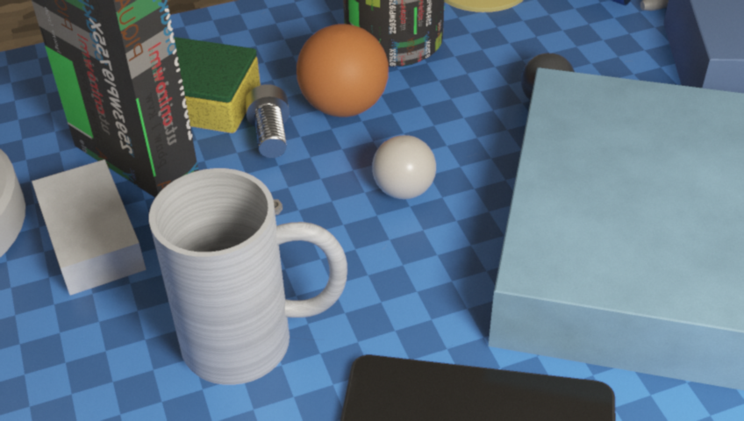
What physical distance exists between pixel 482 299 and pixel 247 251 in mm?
176

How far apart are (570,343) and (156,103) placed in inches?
11.66

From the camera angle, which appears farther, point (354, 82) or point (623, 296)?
point (354, 82)

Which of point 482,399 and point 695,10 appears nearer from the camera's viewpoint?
point 482,399

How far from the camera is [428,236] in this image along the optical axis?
671 millimetres

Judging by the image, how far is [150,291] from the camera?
0.642 meters

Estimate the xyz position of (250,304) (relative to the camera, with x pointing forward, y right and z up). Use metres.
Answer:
(0.548, -0.065, -0.050)

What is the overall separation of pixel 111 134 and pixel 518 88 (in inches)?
11.91

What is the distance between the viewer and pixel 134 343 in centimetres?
61.4

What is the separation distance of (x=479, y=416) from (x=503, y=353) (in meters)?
0.053

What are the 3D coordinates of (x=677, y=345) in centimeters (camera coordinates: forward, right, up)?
(56.8, 16.9, -7.5)

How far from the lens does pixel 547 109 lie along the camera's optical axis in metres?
0.681

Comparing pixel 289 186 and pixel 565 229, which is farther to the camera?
pixel 289 186

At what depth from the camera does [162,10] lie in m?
0.618

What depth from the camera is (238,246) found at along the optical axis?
51.8cm

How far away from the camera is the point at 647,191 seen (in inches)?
24.58

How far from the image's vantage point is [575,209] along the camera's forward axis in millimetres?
615

